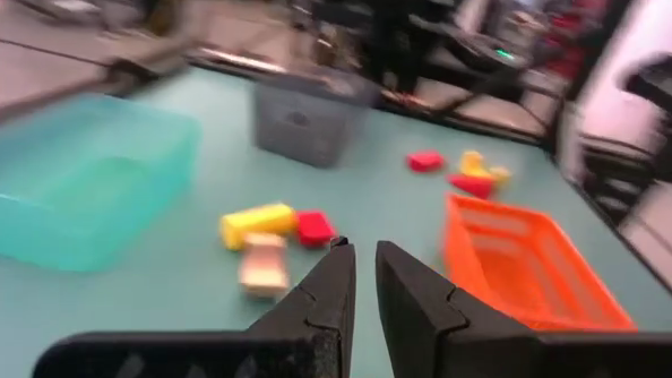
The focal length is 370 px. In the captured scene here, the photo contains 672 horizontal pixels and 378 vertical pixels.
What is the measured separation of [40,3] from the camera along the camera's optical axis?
10.871 ft

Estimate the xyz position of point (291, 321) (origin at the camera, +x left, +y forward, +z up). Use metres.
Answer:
(0.007, 0.060, -0.022)

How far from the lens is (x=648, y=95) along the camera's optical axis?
2.260 ft

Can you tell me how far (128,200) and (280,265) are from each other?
0.435 feet

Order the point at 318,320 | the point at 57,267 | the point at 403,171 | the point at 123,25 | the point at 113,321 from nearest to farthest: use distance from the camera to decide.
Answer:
the point at 318,320, the point at 113,321, the point at 57,267, the point at 403,171, the point at 123,25

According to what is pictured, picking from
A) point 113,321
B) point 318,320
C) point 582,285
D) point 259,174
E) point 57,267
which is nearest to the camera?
point 318,320

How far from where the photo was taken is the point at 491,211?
0.367m

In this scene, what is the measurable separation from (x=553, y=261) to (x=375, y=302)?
18.9 cm

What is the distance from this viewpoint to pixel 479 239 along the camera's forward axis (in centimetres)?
37.9

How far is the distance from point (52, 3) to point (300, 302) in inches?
178.34

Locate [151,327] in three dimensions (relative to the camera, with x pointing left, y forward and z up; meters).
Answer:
(0.114, 0.223, -0.085)

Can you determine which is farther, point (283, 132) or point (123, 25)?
point (123, 25)

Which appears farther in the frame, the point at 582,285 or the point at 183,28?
the point at 183,28

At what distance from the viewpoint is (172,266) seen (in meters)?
0.263

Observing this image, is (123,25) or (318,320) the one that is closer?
(318,320)

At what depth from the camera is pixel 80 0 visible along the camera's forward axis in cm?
355.5

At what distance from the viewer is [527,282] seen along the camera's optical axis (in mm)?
348

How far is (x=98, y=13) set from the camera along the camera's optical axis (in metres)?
3.372

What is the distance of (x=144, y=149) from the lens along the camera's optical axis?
15.85 inches

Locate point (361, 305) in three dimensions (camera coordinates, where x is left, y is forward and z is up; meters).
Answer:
(-0.019, 0.267, -0.085)

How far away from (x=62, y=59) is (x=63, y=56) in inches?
2.74

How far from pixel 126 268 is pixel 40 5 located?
435.3 cm

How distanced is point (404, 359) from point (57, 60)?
314.6 centimetres
